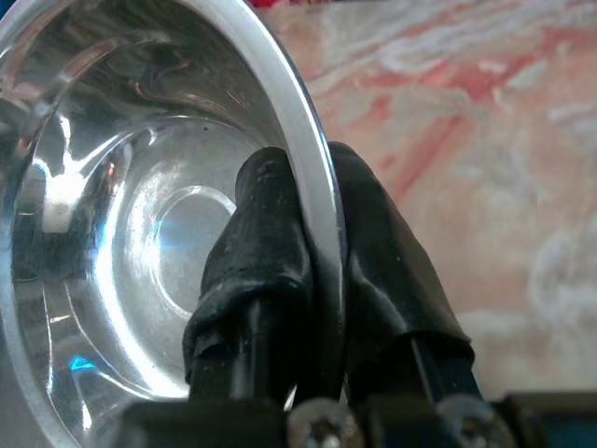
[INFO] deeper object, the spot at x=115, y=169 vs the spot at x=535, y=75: The spot at x=535, y=75
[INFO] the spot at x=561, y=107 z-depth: 25 cm
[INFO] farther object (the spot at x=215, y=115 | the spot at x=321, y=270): The spot at x=215, y=115
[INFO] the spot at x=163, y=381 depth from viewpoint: 13 cm
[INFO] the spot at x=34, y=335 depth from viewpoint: 13 cm
